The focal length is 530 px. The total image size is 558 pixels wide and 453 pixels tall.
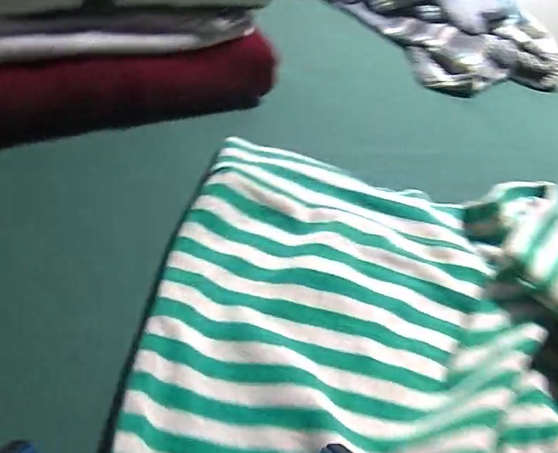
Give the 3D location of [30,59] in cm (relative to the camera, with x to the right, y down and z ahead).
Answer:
(-13.9, -10.4, 27.5)

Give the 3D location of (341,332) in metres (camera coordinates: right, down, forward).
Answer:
(0.029, 0.047, 0.236)

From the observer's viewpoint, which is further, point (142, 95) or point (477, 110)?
point (477, 110)

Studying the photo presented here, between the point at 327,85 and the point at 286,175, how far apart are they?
0.148 metres

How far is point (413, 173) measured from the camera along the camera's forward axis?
13.91 inches

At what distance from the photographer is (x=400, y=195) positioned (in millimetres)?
310

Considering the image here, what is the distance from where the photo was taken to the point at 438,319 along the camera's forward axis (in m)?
0.257

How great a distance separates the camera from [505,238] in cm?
29.0

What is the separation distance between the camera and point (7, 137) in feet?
0.942

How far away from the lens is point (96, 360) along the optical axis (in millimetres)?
203

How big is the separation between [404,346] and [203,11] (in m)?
0.229

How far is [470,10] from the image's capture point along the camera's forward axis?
522 mm

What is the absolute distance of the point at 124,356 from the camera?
0.681ft

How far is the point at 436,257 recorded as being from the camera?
0.288 m

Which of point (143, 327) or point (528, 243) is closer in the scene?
point (143, 327)

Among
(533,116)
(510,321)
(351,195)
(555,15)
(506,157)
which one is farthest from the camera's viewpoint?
(555,15)

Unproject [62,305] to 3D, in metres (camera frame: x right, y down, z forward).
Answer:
(-0.096, 0.033, 0.218)

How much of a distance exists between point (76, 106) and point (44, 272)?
115 mm

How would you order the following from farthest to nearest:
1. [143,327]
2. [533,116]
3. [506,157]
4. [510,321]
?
[533,116]
[506,157]
[510,321]
[143,327]

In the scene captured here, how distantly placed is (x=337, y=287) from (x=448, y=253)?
0.079 meters

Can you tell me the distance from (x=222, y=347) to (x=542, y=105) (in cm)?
48.8

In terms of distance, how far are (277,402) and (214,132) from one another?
7.50 inches

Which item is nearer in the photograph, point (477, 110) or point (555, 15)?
point (477, 110)
